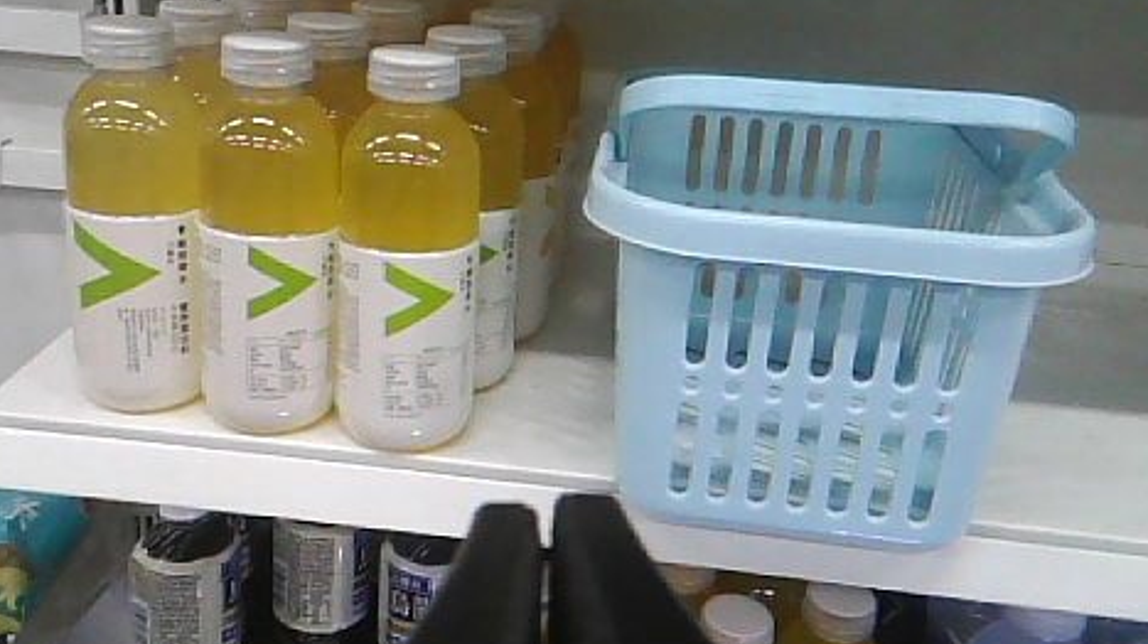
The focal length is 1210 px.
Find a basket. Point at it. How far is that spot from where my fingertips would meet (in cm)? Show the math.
Where the fingertips would meet: pixel (539, 583), depth ~ 12.0 cm
Basket: pixel (839, 254), depth ~ 45.0 cm
Ahead = object depth - fingertip depth = 45.0 - 12.0 = 33.0 cm
Right of the fingertips ~ 11.2 cm
Down from the fingertips ~ -4.0 cm
Distance = sqrt(ahead**2 + right**2 + down**2) = sqrt(33.0**2 + 11.2**2 + (-4.0)**2) = 35.1 cm
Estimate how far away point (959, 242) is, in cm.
44.5
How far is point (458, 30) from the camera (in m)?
0.60
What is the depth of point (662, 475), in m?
0.52
